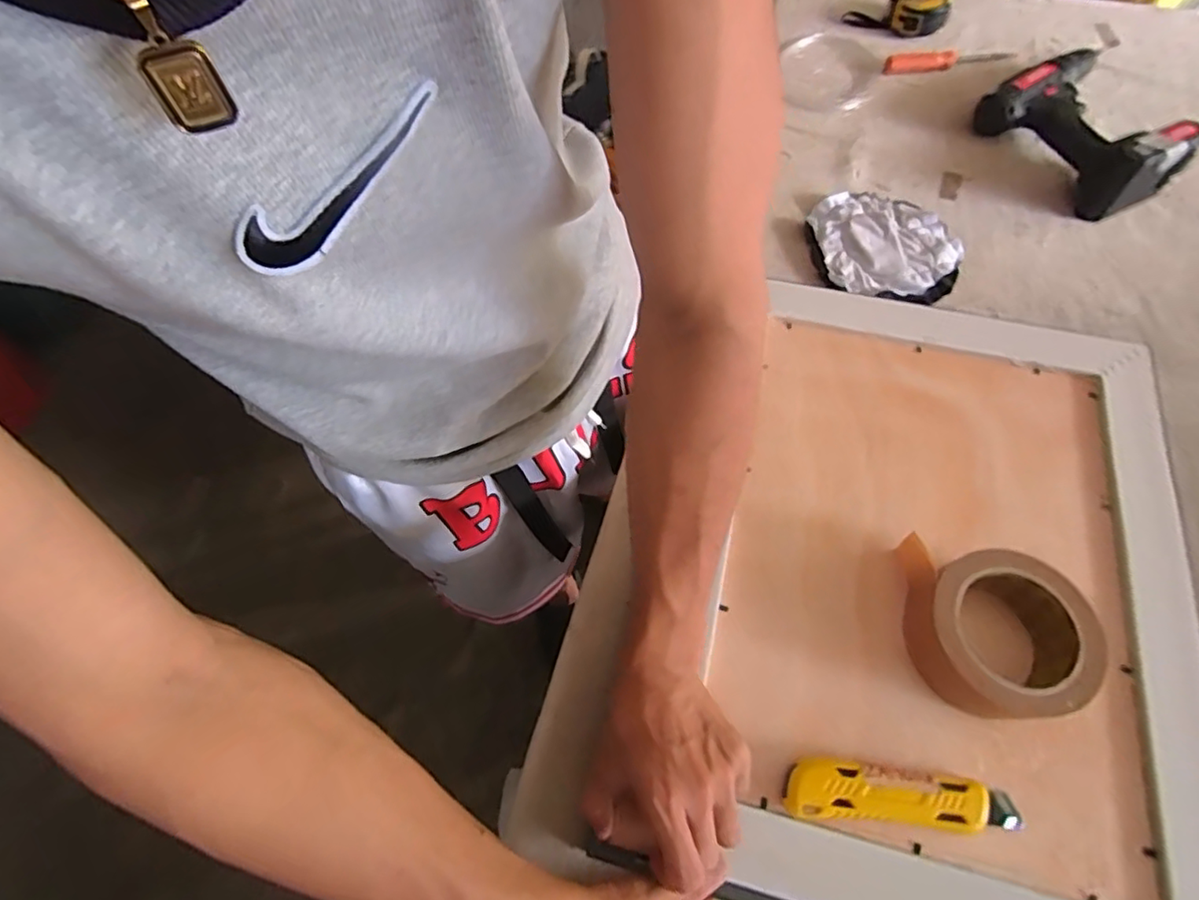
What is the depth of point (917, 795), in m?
0.375
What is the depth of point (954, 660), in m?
0.383
